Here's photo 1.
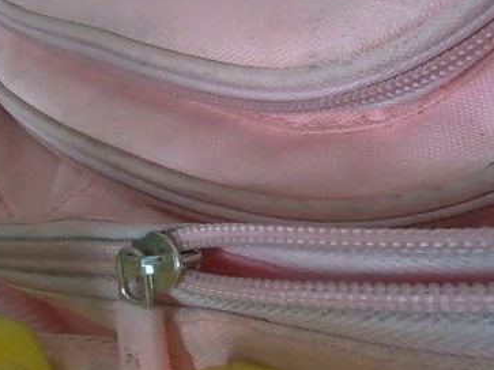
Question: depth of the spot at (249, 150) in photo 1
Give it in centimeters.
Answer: Looks like 12.7 cm.

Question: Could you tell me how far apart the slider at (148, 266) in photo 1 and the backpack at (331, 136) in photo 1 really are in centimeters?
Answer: My estimate is 4.7 cm.

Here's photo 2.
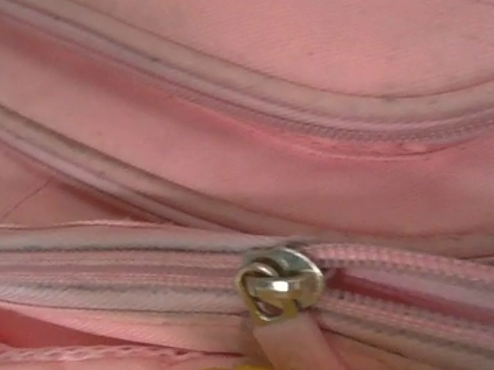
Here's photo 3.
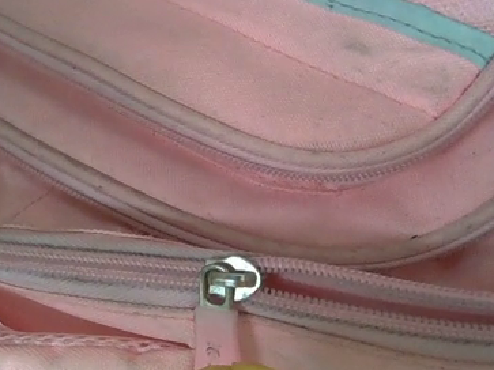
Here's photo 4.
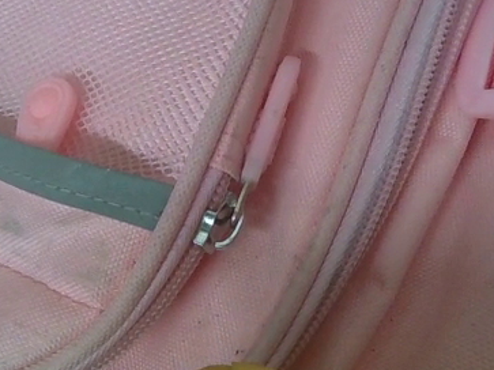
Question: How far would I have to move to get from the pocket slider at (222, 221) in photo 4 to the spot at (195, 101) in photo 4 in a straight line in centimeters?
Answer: approx 2.6 cm

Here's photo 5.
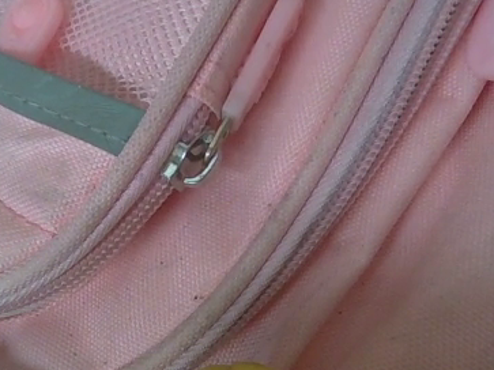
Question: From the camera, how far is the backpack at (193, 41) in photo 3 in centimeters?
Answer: Estimated at 15.8 cm.

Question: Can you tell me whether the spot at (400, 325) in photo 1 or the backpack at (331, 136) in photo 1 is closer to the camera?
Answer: The spot at (400, 325) in photo 1.

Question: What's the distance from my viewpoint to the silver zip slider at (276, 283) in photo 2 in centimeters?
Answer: Estimated at 8.6 cm.

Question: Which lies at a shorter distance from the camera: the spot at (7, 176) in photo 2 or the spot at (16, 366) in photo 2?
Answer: The spot at (16, 366) in photo 2 sits closer.

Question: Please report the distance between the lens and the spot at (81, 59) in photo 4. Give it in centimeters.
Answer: About 12.8 cm.

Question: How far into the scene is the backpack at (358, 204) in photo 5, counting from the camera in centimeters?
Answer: That's 8.9 cm.

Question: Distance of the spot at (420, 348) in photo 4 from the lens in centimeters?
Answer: 10.6 cm, roughly.

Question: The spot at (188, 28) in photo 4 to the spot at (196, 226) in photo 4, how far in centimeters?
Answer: Approximately 4.5 cm.

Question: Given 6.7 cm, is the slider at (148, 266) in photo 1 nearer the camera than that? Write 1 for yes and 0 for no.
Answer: 0

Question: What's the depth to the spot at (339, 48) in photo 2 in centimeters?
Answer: I'd estimate 10.2 cm.

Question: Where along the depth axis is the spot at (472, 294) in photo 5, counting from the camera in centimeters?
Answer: Its depth is about 8.4 cm.

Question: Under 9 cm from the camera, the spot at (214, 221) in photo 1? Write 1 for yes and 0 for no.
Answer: 0

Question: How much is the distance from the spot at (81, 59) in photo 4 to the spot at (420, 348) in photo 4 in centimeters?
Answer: About 9.9 cm apart.

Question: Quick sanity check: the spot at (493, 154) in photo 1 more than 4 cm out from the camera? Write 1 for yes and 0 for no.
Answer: 1

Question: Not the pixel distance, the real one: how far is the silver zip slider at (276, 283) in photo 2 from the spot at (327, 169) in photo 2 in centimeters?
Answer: ~2.9 cm

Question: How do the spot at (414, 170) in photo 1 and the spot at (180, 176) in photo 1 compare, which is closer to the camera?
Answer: The nearer one is the spot at (414, 170) in photo 1.

